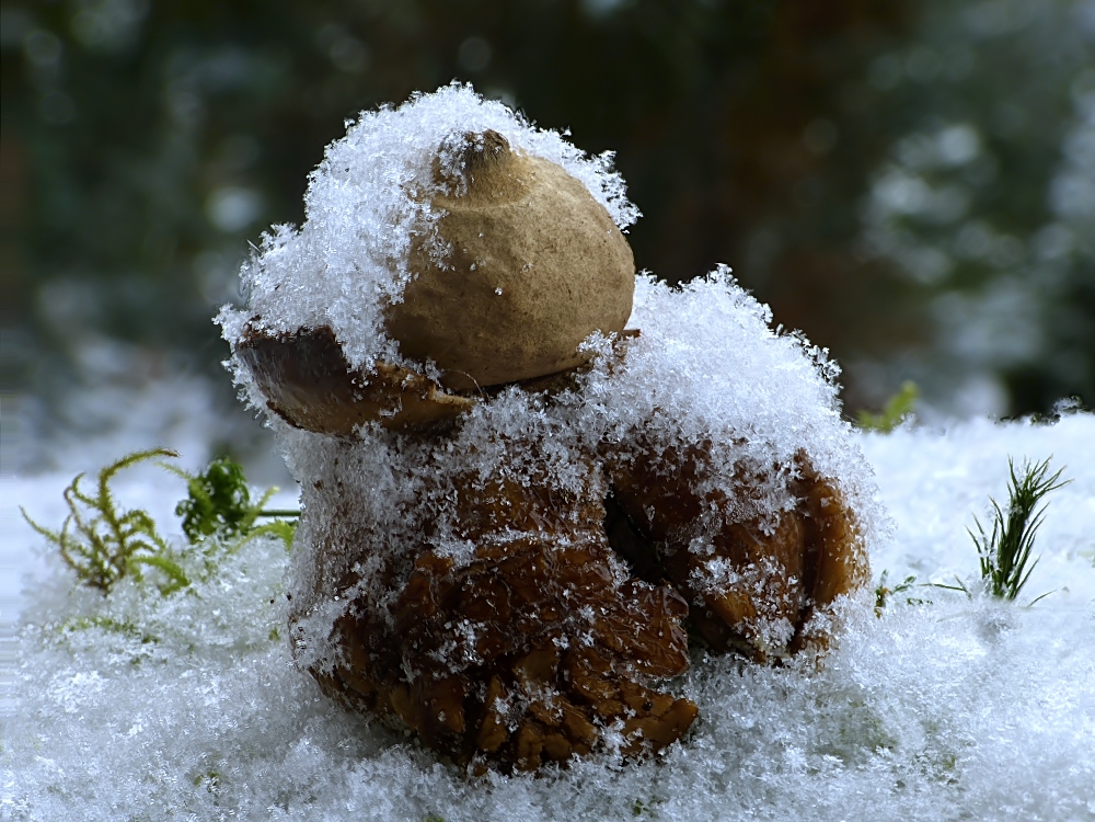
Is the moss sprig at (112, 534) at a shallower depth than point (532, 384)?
no
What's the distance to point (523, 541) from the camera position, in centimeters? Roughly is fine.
The camera is 13 cm from point (523, 541).
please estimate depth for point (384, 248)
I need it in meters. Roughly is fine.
Close to 0.13 m.
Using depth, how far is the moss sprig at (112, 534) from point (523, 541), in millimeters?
It's about 78 mm.
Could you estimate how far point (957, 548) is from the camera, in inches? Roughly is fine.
Point (957, 548) sits about 7 in away.
